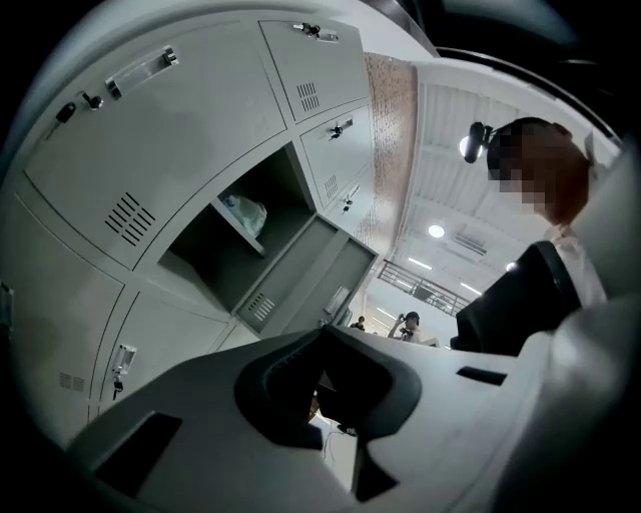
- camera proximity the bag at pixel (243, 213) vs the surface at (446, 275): the bag at pixel (243, 213)
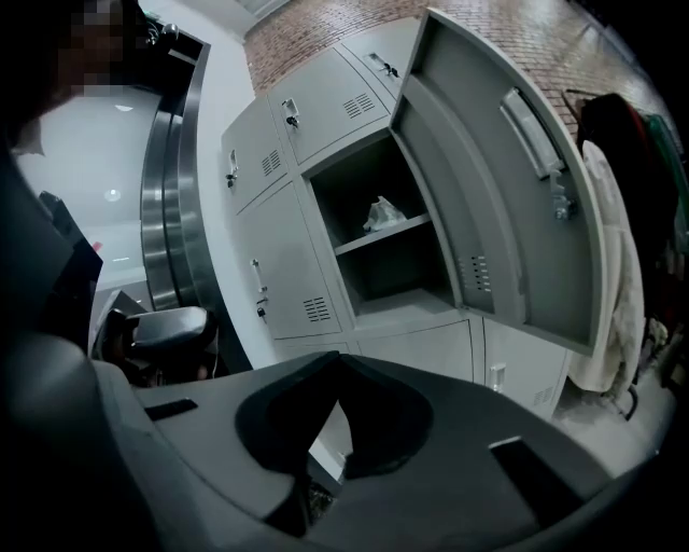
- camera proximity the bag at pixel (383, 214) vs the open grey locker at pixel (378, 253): the bag
